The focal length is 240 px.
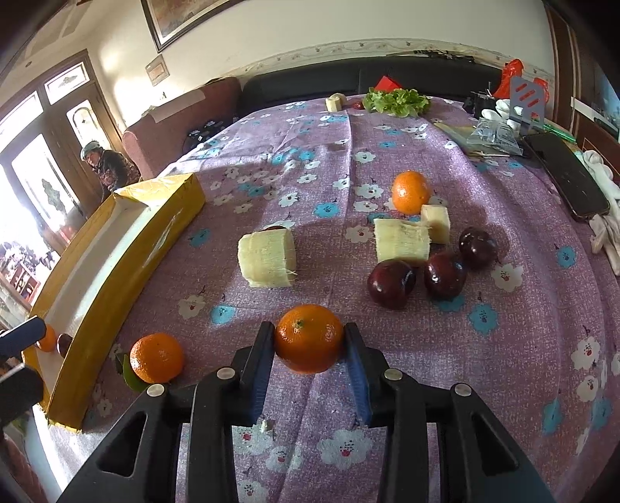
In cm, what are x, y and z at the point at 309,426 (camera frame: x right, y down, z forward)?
(0.1, 8.0, 10.0)

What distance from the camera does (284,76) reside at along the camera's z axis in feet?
3.737

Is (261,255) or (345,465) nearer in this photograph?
(345,465)

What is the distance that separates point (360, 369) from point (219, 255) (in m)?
0.158

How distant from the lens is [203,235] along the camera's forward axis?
0.224 meters

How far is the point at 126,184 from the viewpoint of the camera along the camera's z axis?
161.5cm

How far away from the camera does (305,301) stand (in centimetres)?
14.8

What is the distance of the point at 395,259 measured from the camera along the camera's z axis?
133 millimetres

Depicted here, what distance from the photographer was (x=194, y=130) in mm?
1193

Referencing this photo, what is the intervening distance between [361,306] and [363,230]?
66 millimetres

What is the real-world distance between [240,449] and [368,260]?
142 millimetres

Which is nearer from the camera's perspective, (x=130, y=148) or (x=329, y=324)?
(x=329, y=324)

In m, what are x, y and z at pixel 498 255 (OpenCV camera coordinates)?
(0.139, -0.008, 0.131)

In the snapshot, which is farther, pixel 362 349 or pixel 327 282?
pixel 327 282

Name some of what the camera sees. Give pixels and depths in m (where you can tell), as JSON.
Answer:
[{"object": "black phone", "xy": [566, 181]}, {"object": "pale cut chunk", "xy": [267, 257], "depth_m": 0.142}]

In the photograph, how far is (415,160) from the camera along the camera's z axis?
0.223 m

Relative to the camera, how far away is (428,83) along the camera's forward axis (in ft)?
2.813

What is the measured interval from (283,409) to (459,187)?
0.234 metres
